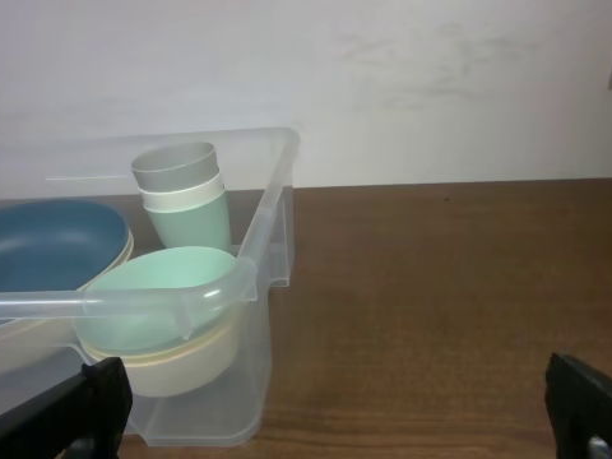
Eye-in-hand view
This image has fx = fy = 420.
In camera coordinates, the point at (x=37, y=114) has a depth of 62.7 centimetres.
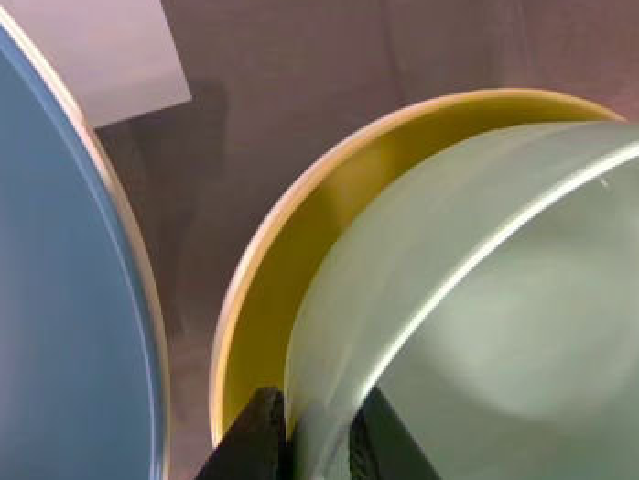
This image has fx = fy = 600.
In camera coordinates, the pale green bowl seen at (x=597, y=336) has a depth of 14.4 centimetres.
